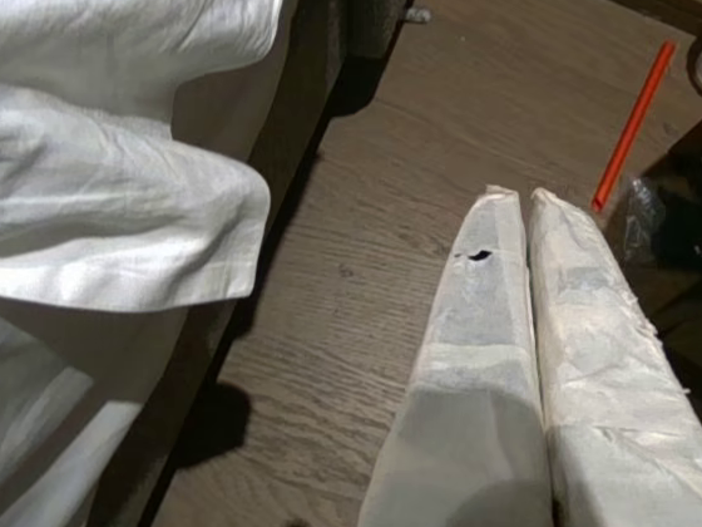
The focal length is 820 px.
- Depth reading at the point at (83, 340)?
- It's 14.7 inches away.
- How far would I have to move to get from the point at (352, 45) to the point at (104, 106) in a straight line?
- 19.3 inches
- Checking: how far is the point at (352, 45) from my camera right now?
- Approximately 30.0 inches.
- How distant is the point at (48, 427) from the point at (261, 10)?
- Just about 8.4 inches.
